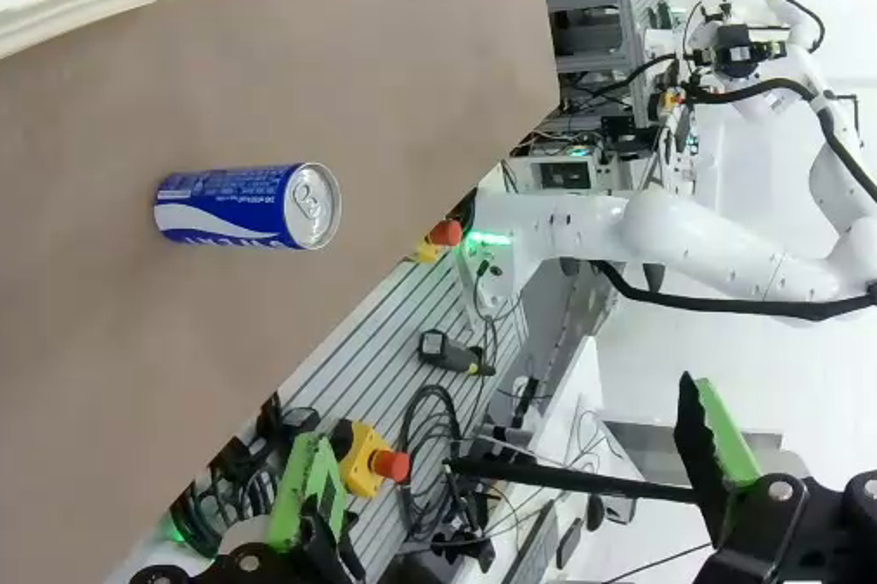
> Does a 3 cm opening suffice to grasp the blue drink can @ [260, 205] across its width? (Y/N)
N
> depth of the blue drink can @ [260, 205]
roughly 35.1 cm
